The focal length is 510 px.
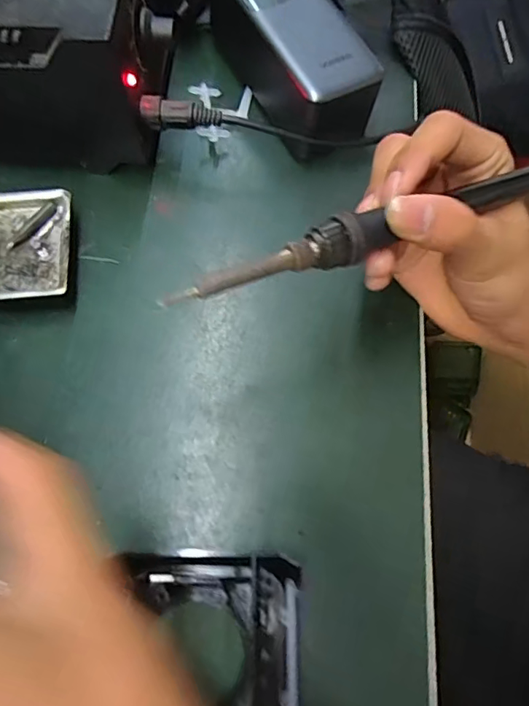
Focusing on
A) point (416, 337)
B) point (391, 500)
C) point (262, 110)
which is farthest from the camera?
point (262, 110)

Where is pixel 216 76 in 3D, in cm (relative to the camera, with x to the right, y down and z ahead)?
(-3.4, -19.2, 36.9)

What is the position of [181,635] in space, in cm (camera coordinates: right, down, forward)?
(-3.9, 13.1, 23.0)

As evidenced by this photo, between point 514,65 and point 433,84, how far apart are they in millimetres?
261

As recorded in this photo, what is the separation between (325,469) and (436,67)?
0.970 ft

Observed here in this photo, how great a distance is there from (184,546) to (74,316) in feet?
0.475

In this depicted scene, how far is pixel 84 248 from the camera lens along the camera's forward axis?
0.313 metres

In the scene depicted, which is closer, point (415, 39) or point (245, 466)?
point (245, 466)

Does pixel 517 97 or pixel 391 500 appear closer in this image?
pixel 391 500

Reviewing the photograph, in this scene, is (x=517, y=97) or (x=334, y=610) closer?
(x=334, y=610)

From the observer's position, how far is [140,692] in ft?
0.353

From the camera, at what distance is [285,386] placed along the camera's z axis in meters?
0.282

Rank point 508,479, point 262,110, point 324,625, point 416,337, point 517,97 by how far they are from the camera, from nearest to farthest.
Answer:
point 324,625
point 416,337
point 262,110
point 508,479
point 517,97

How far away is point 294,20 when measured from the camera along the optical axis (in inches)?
12.24

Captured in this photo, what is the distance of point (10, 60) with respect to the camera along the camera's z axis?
0.263 meters

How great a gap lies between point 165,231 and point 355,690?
26.5cm

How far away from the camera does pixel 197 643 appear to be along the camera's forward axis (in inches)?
8.97

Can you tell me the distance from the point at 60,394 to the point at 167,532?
0.097 meters

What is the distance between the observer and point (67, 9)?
0.256m

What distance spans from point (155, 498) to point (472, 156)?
22.6 centimetres

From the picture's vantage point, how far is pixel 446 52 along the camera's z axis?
377 millimetres

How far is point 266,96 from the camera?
35.7 cm

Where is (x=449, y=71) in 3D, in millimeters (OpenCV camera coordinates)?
(132, -199, 381)
